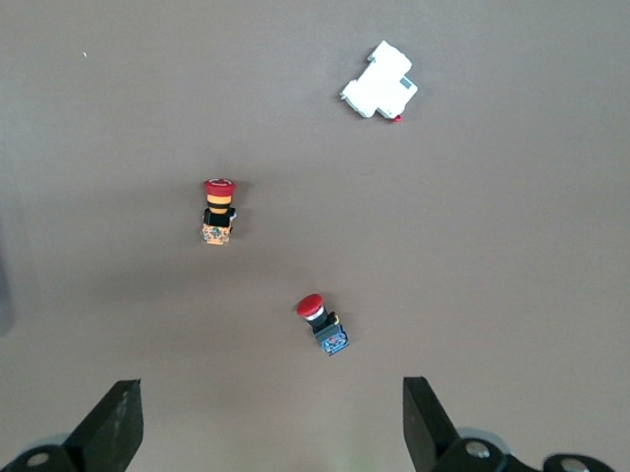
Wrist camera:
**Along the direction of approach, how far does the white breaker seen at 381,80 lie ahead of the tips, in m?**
0.362 metres

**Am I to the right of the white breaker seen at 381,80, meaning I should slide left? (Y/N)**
N

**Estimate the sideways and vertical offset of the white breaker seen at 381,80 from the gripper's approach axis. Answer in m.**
0.105 metres to the right / 0.182 metres up

